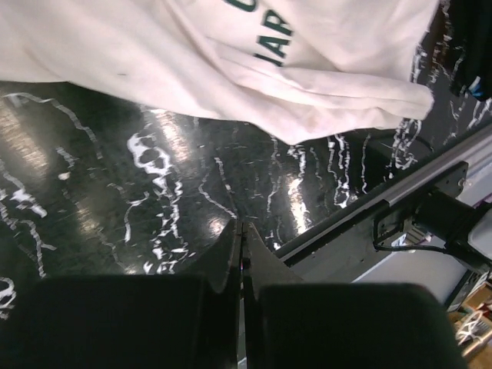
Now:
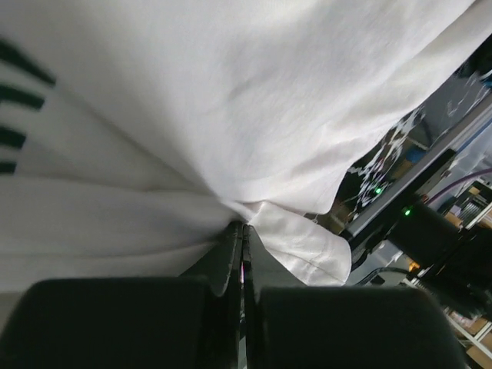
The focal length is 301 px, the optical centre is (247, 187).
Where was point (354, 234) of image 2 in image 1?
[389, 203]
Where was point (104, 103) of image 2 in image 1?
out of view
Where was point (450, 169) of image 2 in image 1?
[466, 187]
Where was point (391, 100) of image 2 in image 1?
[410, 60]
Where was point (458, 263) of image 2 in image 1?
[474, 224]
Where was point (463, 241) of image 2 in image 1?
[477, 214]
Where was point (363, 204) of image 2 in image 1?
[396, 166]
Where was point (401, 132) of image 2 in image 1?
hidden
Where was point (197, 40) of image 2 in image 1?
out of view
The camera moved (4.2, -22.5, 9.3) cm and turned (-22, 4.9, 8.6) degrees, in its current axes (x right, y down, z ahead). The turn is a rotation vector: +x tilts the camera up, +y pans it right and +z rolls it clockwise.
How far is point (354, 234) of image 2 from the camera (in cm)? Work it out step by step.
Same point in image 1: (389, 203)
Lens distortion: small
Corrected for the turn = (389, 203) rotated by (22, -4.9, -8.6) degrees = (359, 65)
Shift in y = 65 - 234 = -169 px
Pixels from centre = 65 - 187 = -122 px
Depth = (focal length * move down - pixels from centre * move ahead) / shift = (301 * (-22.5) - (-122) * 9.3) / (-169) = (-6772.5 - (-1134.6)) / (-169) = -5637.9 / (-169) = 33.4 cm
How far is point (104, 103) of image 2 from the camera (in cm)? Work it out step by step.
Same point in image 1: out of view, so can't triangulate
Depth ≈ 7.8 cm
